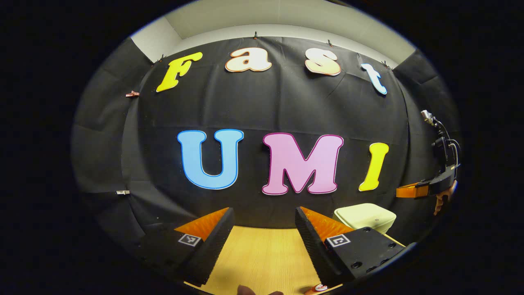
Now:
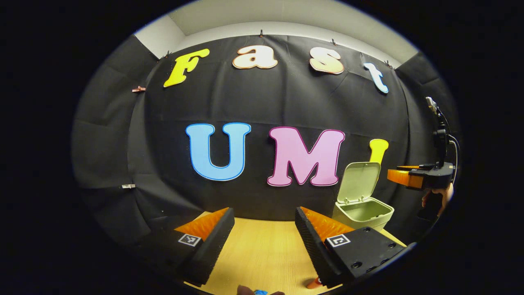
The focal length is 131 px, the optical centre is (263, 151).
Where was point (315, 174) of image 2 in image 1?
[312, 182]
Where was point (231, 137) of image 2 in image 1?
[223, 144]
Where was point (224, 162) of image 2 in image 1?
[216, 170]
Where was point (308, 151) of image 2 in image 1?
[305, 158]
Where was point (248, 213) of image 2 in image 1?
[244, 221]
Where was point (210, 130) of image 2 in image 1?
[202, 137]
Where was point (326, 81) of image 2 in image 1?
[322, 83]
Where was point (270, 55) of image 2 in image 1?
[264, 58]
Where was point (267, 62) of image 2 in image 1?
[261, 65]
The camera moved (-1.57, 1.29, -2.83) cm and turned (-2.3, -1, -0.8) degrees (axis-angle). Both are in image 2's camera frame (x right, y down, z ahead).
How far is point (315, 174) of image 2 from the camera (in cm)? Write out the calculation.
In image 1: (312, 182)
Lens distortion: too large to triangulate
Depth by eye ≈ 56.6 cm
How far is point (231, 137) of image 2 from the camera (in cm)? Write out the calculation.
In image 1: (223, 144)
Lens distortion: small
With the camera's turn undone = (223, 144) rotated by (2.3, 1, 0.8) degrees = (226, 138)
Shift in x = 226 - 231 = -5 px, too small to triangulate
Depth by eye ≈ 55.7 cm
